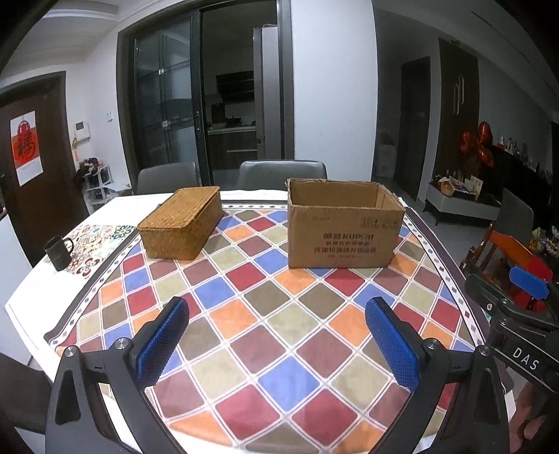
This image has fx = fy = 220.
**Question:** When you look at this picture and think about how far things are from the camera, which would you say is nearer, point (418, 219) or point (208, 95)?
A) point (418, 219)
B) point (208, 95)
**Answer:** A)

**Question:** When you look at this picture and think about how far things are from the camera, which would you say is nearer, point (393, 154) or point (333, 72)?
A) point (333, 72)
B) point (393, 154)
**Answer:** A)

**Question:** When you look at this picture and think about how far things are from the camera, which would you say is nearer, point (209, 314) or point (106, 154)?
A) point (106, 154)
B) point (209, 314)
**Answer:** B)

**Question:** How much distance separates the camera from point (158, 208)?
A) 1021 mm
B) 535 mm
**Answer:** B)

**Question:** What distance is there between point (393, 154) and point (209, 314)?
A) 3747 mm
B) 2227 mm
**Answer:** A)

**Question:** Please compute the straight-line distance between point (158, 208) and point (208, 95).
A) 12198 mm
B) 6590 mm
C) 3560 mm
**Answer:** C)

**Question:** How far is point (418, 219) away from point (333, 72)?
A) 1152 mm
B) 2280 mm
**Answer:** A)

